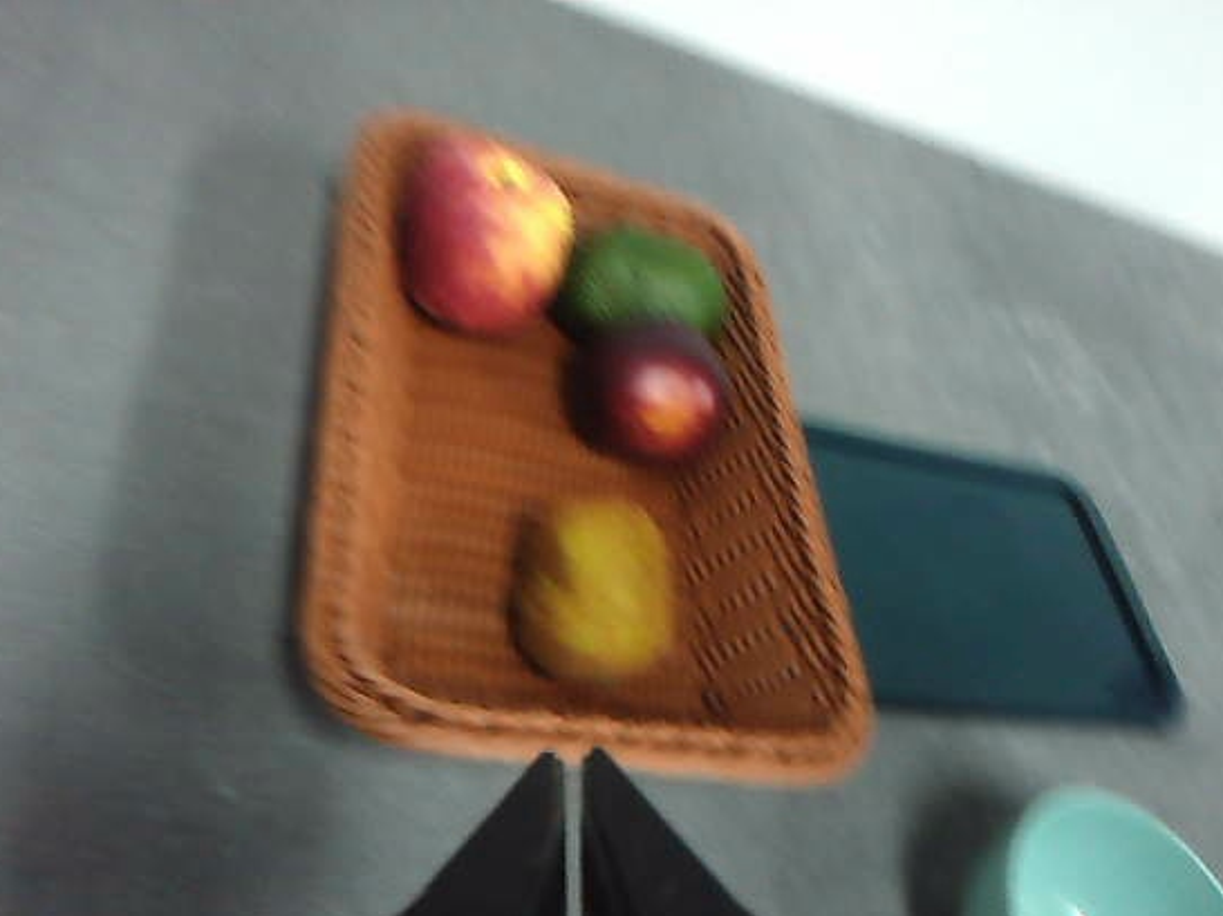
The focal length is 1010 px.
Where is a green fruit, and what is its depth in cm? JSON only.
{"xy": [641, 281], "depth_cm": 44.4}
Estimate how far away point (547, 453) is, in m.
0.433
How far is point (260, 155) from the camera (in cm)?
47.6
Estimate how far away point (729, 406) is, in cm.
44.8
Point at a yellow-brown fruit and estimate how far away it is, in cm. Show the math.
Pixel: (596, 585)
Endpoints: (593, 498), (593, 684)
Apparent size = 684 - 498 = 186 px
Real size ≈ 6.6 cm
Depth = focal length · real size / apparent size = 1010 · 6.6 / 186 = 35.8 cm
